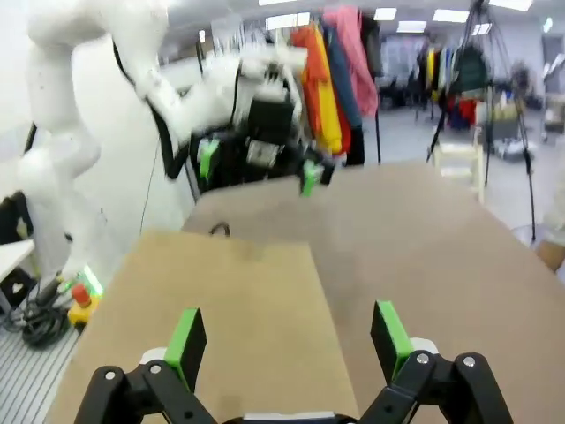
Seen from the camera, the spot at [395, 145] lies at a depth of 140.0 in.
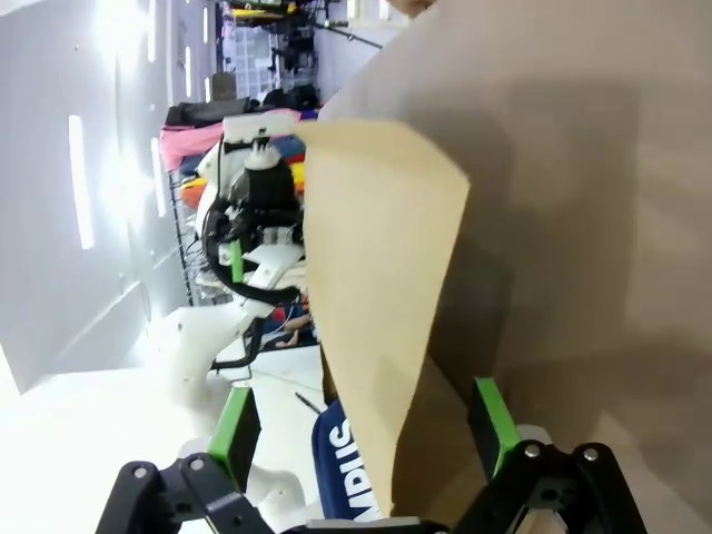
Seen from the camera, the spot at [621, 480] lies at a depth of 3.1 in.
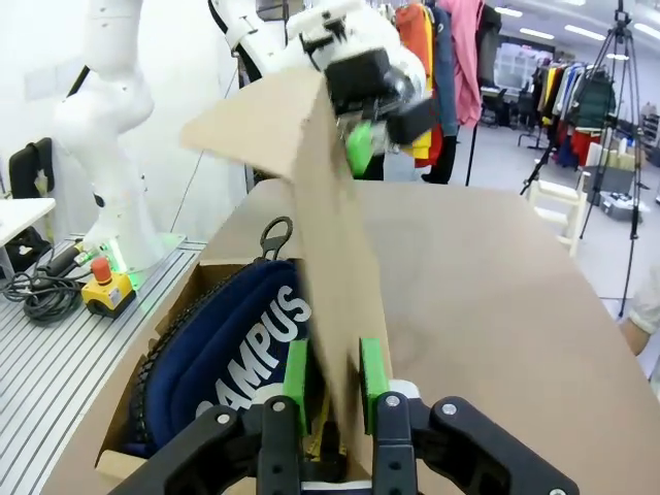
Seen from the camera, the spot at [295, 388] lies at a depth of 5.0 in.
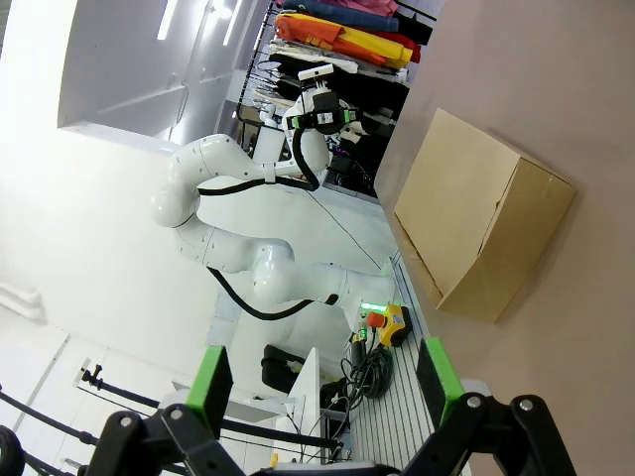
Seen from the camera, the spot at [28, 317] lies at a depth of 89.4 in.
